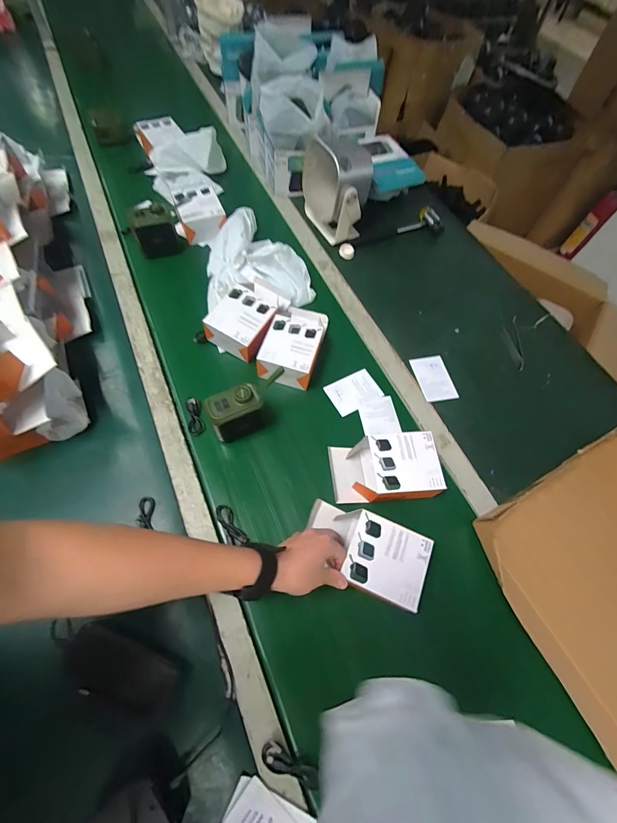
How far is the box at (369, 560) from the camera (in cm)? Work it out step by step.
Endpoints: (307, 523), (426, 577)
Real size ≈ 19.1 cm
Apparent size = √((426 - 307)² + (577 - 523)²) = 131 px
Focal length ≈ 340 px
Distance from the camera = focal length · real size / apparent size = 340 · 19.1 / 131 = 49.6 cm
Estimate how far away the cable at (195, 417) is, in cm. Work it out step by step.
Endpoints: (192, 397), (197, 436)
Real size ≈ 7.0 cm
Apparent size = √((197 - 192)² + (436 - 397)²) = 39 px
Distance from the camera = focal length · real size / apparent size = 340 · 7.0 / 39 = 61.0 cm
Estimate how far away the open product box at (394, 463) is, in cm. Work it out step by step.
Endpoints: (331, 473), (440, 463)
Real size ≈ 18.2 cm
Apparent size = √((440 - 331)² + (473 - 463)²) = 109 px
Distance from the camera = focal length · real size / apparent size = 340 · 18.2 / 109 = 56.8 cm
